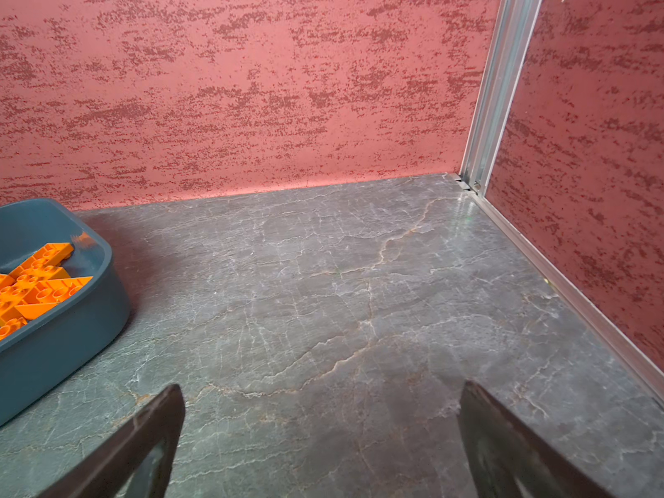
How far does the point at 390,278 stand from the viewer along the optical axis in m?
0.287

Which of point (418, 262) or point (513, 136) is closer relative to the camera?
point (418, 262)

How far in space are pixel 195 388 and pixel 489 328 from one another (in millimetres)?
241

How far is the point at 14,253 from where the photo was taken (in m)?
0.318

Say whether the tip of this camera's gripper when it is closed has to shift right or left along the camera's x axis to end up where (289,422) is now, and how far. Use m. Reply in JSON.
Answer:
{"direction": "left", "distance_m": 0.023}

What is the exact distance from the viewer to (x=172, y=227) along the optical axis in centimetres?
37.4

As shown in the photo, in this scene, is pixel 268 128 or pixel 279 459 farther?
pixel 268 128

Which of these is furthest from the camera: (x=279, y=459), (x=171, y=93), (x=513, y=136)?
(x=513, y=136)

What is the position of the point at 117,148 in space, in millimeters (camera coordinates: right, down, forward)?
(-325, -142, 403)

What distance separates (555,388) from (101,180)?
1.985 ft

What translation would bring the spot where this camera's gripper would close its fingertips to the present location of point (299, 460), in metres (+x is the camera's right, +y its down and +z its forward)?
(-0.014, 0.076, 0.082)

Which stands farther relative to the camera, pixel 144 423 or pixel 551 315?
pixel 551 315

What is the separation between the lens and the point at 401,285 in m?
0.280

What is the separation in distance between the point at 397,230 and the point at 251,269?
179 mm

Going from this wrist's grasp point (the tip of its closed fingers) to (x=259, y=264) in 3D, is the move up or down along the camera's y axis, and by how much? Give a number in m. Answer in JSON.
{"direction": "up", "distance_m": 0.032}

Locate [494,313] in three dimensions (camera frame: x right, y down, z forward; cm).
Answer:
(14.0, 5.2, 25.3)

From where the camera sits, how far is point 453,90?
1.358 ft

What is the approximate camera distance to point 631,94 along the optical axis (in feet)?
0.856

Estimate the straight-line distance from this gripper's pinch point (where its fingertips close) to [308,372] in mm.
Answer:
130

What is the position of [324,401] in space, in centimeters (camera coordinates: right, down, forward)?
(-0.6, 10.2, 20.3)

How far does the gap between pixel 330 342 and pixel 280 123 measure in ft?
1.018

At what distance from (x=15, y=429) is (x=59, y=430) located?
3.6cm

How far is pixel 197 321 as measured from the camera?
0.257m

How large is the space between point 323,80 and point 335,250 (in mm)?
227

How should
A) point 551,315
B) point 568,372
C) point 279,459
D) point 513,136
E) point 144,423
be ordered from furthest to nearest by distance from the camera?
point 513,136
point 551,315
point 568,372
point 279,459
point 144,423

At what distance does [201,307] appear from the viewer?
0.882 ft

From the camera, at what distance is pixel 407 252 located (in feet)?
1.036
